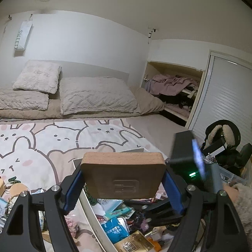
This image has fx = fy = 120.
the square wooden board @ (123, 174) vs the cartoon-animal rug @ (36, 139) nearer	square wooden board
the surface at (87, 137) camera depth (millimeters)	622
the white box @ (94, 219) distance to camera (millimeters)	168
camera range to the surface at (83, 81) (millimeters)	957
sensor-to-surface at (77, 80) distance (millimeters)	947
